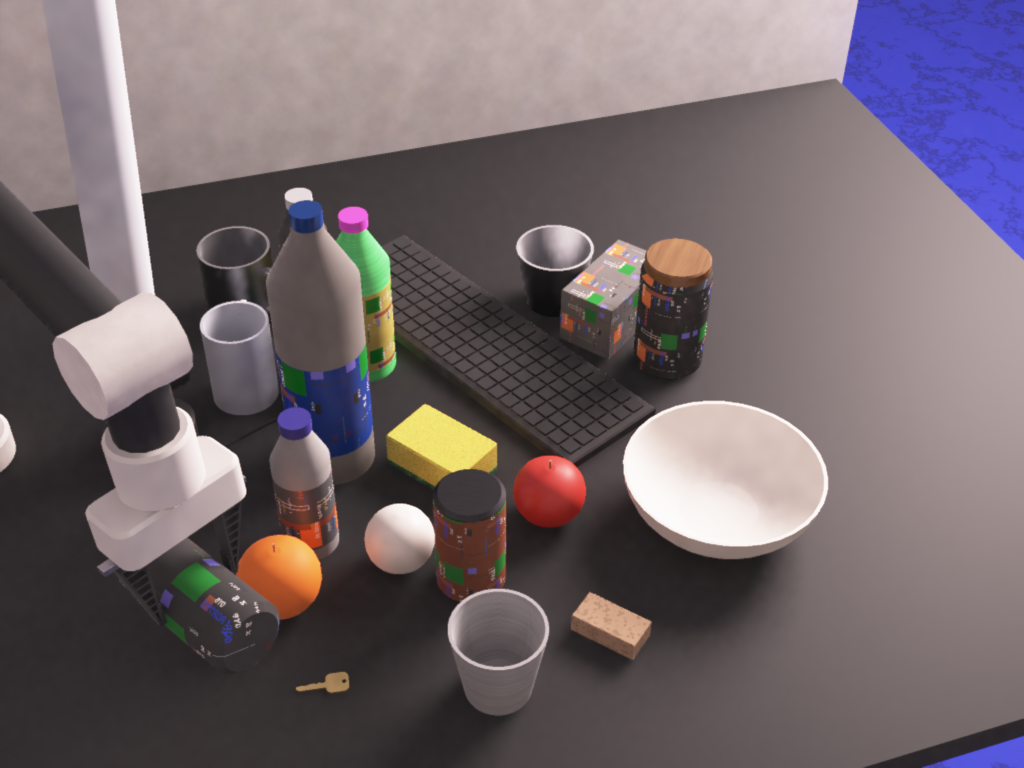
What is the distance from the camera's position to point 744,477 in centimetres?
138.2

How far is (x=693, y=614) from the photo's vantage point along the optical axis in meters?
1.256

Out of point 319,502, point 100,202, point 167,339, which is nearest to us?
point 167,339

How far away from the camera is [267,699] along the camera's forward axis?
1.181 m

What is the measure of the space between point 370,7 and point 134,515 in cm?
93.2

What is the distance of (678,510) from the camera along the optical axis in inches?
53.13

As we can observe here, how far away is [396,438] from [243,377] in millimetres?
185

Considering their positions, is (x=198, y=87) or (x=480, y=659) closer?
(x=480, y=659)

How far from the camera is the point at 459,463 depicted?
4.413 feet

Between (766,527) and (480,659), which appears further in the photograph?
(766,527)

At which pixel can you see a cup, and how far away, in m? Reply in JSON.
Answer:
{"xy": [498, 643], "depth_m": 1.201}

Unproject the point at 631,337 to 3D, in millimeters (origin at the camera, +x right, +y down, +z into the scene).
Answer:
(139, -54, 1560)

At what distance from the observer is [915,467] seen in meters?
1.404

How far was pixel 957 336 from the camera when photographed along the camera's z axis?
1.566 metres

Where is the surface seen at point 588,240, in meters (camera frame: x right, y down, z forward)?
(0.090, -0.168, 1.569)

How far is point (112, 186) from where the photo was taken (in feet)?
3.762

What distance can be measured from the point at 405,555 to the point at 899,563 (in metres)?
0.481

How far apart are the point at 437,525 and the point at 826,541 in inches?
15.64
